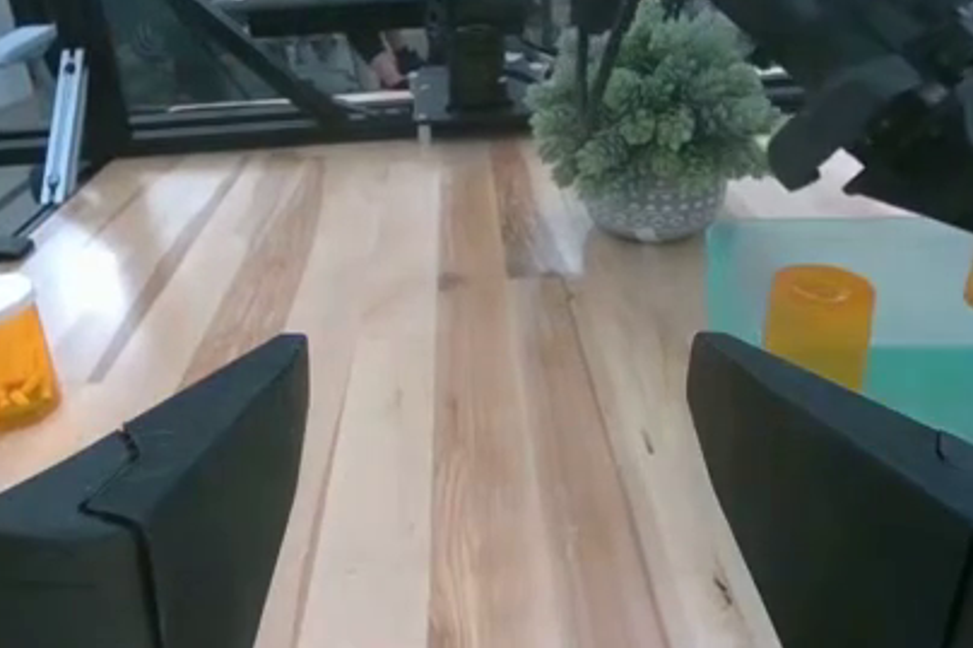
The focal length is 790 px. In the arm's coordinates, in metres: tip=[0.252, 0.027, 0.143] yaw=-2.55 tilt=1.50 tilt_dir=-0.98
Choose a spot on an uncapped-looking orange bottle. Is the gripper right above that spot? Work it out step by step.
Uncapped-looking orange bottle: pixel (822, 326)
Spot straight below the gripper: below the image
Gap right in the image ≈ 0.143 m
Gap up in the image ≈ 0.174 m
Image right, in the arm's axes = (cos(yaw), sin(yaw)) = (cos(-2.55), sin(-2.55)) = (-0.830, -0.558)
Image up, in the arm's axes = (-sin(yaw), cos(yaw)) = (0.558, -0.830)
Move = gap right * image right + gap up * image up = 0.143 * (-0.830, -0.558) + 0.174 * (0.558, -0.830) = (-0.022, -0.224) m
Target = tip + move = (0.252, 0.027) + (-0.022, -0.224) = (0.230, -0.197) m
Distance to move = sqrt((-0.022)^2 + (-0.224)^2) = 0.225 m
Lined up (within 0.02 m)? 0.225 >= 0.02, so no
